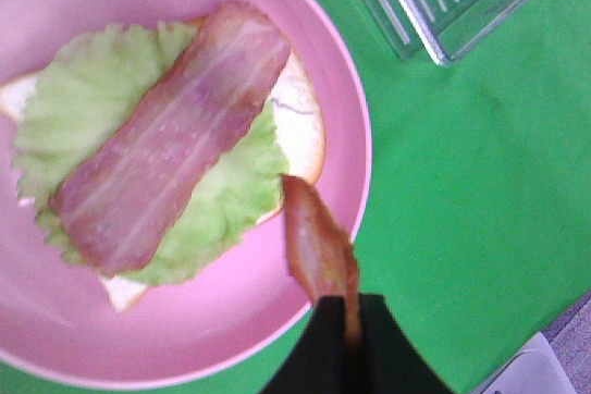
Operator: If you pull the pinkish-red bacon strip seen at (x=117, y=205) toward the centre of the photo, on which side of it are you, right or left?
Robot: Right
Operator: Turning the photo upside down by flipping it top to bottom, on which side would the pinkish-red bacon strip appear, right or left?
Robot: Left
